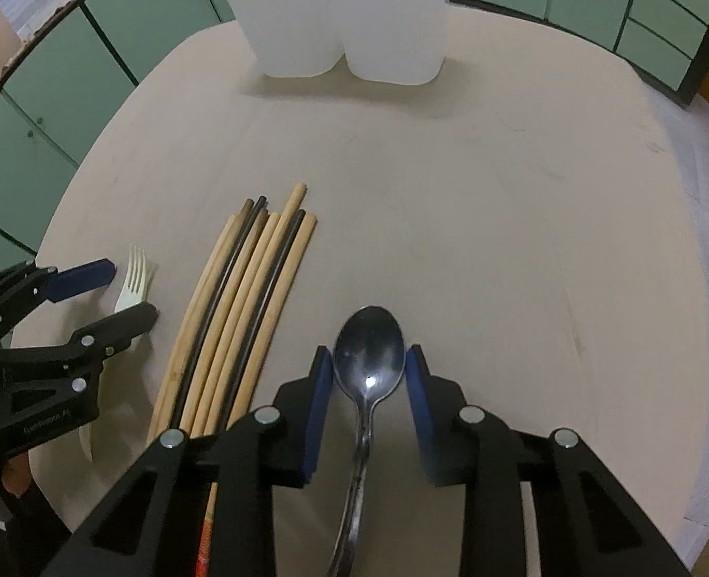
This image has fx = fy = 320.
Q1. depth from camera for the metal spoon at [369, 354]
A1. About 10.6 cm

Q2. If you measured from the camera, how much farther would pixel [247, 52] be than pixel [239, 207]?
A2. About 5.8 cm

Q3. I'd like to know which is nearer the camera: pixel [385, 459] or pixel [142, 136].
A3. Pixel [385, 459]

Q4. At what distance from the camera does pixel [438, 357] appear?
A4. About 10.7 cm

Q5. How far is it from the metal spoon at [369, 354] over to pixel [373, 186]?
A5. About 7.2 cm

Q6. Pixel [523, 144] — depth?
A6. About 12.9 cm

